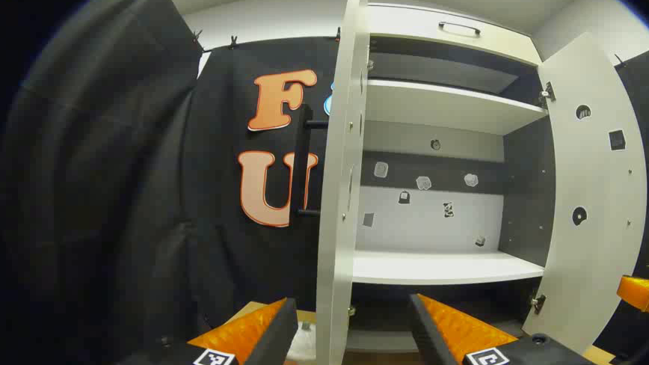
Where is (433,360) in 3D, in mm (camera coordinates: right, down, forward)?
(46, 91, 70)

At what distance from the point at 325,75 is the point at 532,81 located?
2.462ft

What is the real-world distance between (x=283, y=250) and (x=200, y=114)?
2.362ft

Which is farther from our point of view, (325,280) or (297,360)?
(297,360)

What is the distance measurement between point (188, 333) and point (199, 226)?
54.3 cm

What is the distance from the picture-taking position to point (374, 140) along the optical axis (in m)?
0.683

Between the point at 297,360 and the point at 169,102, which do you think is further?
the point at 169,102

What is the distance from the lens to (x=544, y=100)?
39.3 cm

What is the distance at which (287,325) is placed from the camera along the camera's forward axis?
12.2 cm

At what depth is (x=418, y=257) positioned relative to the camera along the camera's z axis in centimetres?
53.7

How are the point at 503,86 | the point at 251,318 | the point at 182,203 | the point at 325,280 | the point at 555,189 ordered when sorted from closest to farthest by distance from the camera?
the point at 251,318 < the point at 325,280 < the point at 555,189 < the point at 503,86 < the point at 182,203

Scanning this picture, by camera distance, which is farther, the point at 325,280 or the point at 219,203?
the point at 219,203

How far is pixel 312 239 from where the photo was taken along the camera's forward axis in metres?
0.828

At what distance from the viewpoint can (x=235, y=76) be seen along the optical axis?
913mm

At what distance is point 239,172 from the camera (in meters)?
0.877

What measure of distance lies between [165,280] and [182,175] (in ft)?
1.535

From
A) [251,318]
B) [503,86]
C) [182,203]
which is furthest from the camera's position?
[182,203]

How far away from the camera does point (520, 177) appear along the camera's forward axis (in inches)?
20.65

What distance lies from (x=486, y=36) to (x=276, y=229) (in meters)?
0.991

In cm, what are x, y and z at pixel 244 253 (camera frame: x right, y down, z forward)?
(-31.4, 30.4, 85.2)

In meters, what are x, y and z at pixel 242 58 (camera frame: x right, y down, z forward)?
(-0.394, -0.643, 0.921)

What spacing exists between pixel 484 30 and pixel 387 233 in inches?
29.42

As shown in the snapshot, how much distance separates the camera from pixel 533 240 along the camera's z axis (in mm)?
415
